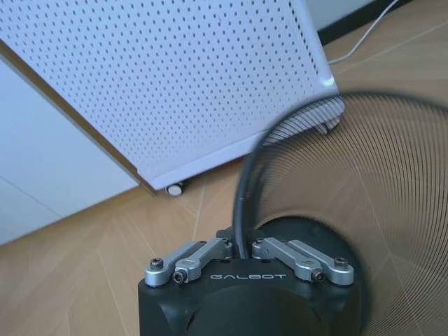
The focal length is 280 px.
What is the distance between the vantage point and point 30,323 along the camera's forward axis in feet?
2.528

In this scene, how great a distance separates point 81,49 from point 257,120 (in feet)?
1.250

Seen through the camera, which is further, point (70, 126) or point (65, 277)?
point (65, 277)

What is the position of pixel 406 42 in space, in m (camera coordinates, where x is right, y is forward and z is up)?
(0.492, 0.741, 0.351)

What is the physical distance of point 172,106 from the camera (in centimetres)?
60.6

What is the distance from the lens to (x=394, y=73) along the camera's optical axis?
683 millimetres

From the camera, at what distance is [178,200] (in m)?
0.803

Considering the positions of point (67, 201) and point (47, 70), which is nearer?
point (47, 70)

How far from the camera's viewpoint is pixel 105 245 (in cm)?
84.1

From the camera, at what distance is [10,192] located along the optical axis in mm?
872

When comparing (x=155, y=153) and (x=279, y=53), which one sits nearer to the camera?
(x=279, y=53)

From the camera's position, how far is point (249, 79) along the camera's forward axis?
553mm

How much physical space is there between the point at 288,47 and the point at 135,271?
0.620 meters

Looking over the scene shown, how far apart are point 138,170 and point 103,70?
0.279m

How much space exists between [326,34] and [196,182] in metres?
0.692

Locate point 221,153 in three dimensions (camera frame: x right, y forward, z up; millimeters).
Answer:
(-8, 690, 47)

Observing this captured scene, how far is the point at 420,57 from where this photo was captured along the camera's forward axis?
672 millimetres
